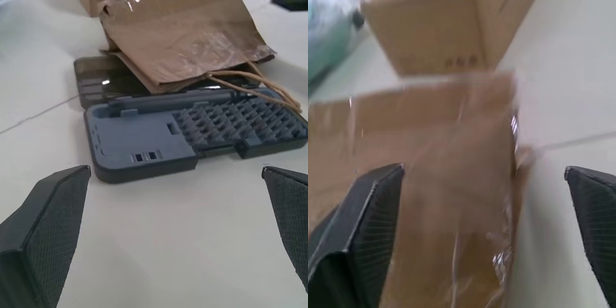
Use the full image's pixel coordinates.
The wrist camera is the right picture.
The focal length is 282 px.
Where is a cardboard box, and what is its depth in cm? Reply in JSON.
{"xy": [441, 23], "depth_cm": 24.5}
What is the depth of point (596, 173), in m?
0.089
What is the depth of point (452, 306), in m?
0.102
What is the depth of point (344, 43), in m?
0.420
